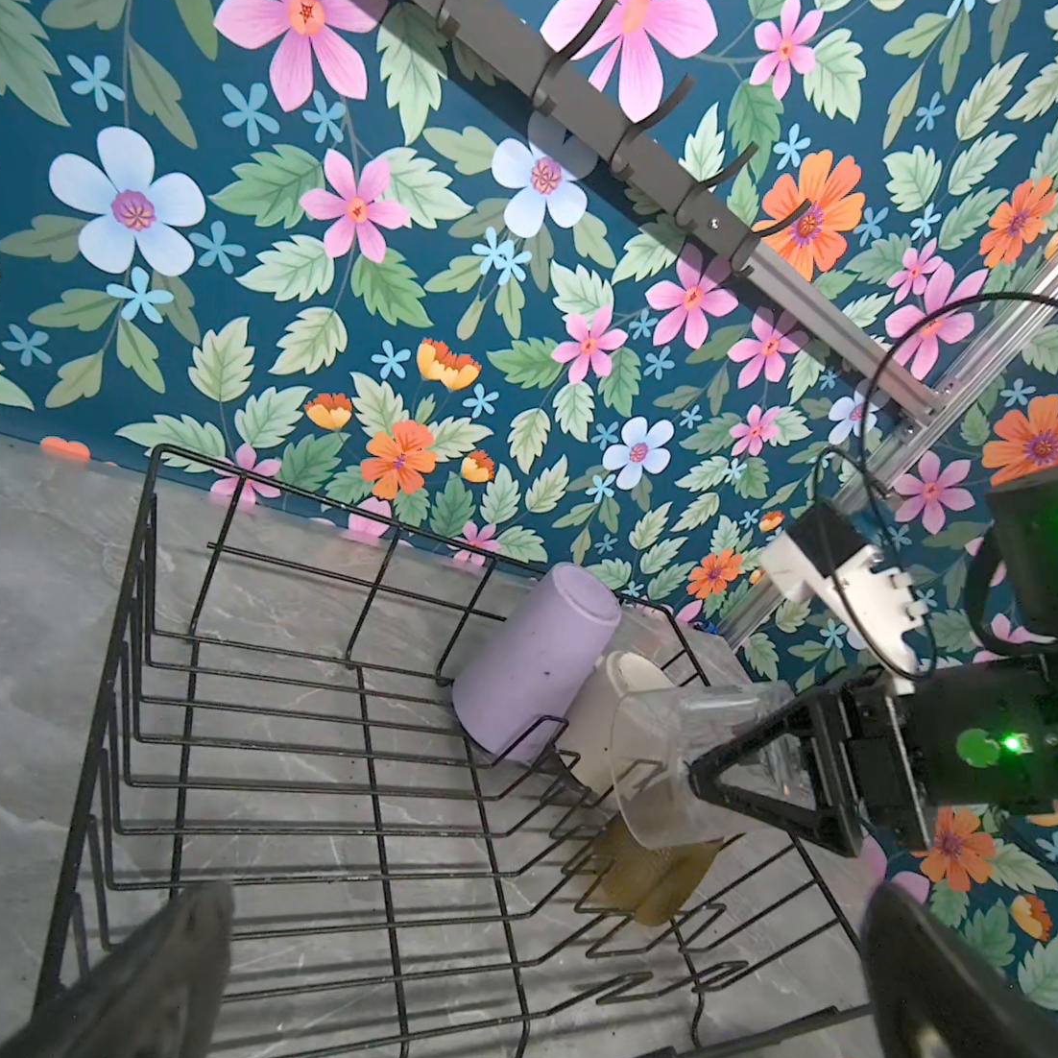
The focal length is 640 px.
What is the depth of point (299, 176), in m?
0.46
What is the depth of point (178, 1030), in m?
0.08
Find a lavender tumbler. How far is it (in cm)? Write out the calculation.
Position in the image: (523, 677)
Edges: (476, 741), (607, 588)
Size in the image = sqrt((607 - 476)**2 + (741 - 588)**2) = 201 px
True size ~ 14.7 cm
Depth = focal length * true size / size in the image = 640 * 14.7 / 201 = 46.8 cm
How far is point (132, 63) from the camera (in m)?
0.40
